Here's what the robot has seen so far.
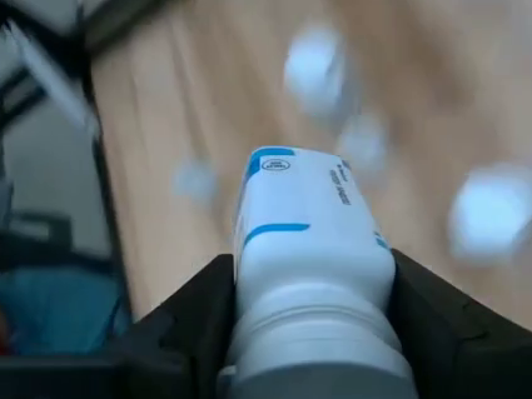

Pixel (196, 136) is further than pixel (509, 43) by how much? 12.7 cm.
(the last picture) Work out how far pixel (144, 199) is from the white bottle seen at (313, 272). 41.8 cm.
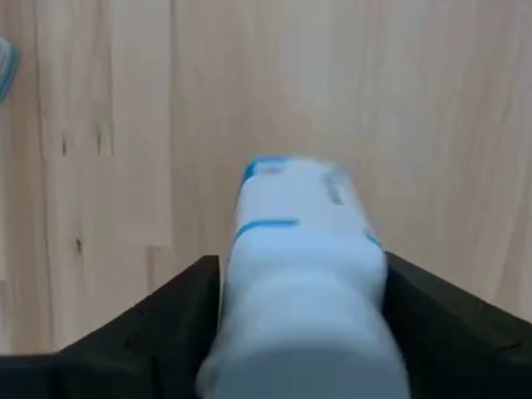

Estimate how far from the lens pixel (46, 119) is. 29.5 cm.
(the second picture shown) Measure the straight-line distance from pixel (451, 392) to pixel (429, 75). 28.3 cm.
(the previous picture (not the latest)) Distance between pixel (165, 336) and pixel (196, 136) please 40.6 cm.
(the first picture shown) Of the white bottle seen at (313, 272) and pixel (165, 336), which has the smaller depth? Pixel (165, 336).
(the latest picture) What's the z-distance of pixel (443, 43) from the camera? 30.5 cm.
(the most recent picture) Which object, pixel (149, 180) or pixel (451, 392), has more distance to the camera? Pixel (149, 180).
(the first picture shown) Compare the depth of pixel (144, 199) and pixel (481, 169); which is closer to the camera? Pixel (481, 169).
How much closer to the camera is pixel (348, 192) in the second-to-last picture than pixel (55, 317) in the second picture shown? 20.4 cm.
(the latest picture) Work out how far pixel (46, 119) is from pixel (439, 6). 30.2 cm.
